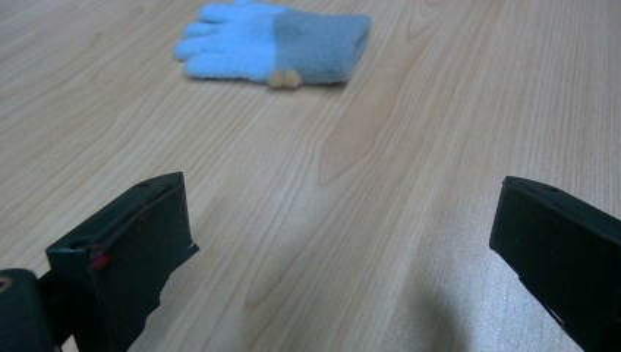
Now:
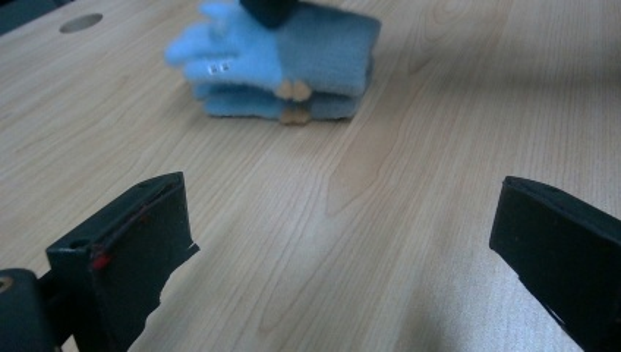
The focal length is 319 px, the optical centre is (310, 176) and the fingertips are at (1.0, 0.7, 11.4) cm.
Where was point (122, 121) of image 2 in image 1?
[95, 81]
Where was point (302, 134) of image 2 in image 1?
[293, 98]
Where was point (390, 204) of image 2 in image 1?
[386, 174]
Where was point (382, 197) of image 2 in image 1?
[378, 166]
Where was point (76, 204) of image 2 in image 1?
[44, 169]
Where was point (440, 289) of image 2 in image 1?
[437, 262]
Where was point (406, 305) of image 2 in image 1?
[402, 279]
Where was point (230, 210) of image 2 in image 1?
[215, 177]
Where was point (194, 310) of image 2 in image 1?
[174, 283]
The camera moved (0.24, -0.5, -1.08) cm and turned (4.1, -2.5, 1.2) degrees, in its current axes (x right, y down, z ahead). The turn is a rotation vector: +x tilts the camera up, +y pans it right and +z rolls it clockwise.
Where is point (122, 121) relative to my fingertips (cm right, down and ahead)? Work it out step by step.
Same point in image 1: (95, 81)
Lens distortion: small
Corrected for the turn = (95, 81) rotated by (-4.1, 2.5, -1.2) degrees = (117, 112)
Disparity in y = 112 - 121 = -9 px, too small to triangulate
Estimated depth ~ 22.9 cm
Right of the camera = (x - centre x) * depth / focal length = (122 - 310) * 22.9 / 319 = -13.5 cm
Down from the camera = (y - centre y) * depth / focal length = (121 - 176) * 22.9 / 319 = -3.9 cm
From the fingertips = (right, down, depth) - fingertips = (-13.5, -3.9, 22.9) - (1.0, 0.7, 11.4) = (-14.5, -4.6, 11.5) cm
Between the fingers? no
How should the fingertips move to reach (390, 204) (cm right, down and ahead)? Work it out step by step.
Same point in image 1: (386, 174)
Lens distortion: small
Corrected for the turn = (386, 174) rotated by (-4.1, 2.5, -1.2) degrees = (401, 195)
Disparity in x = 401 - 390 = 11 px
Pixels from centre = 401 - 310 = 91 px
Depth = (focal length * move right - pixels from centre * move ahead) / disparity = (319 * 0.24 - 91 * (-1.08)) / 11 = (76.56 - (-98.28)) / 11 = 174.84 / 11 = 15.9 cm
Right of the camera = (x - centre x) * depth / focal length = (390 - 310) * 15.9 / 319 = 4.0 cm
Down from the camera = (y - centre y) * depth / focal length = (204 - 176) * 15.9 / 319 = 1.4 cm
From the fingertips = (right, down, depth) - fingertips = (4.0, 1.4, 15.9) - (1.0, 0.7, 11.4) = (3.0, 0.7, 4.5) cm
Between the fingers? no
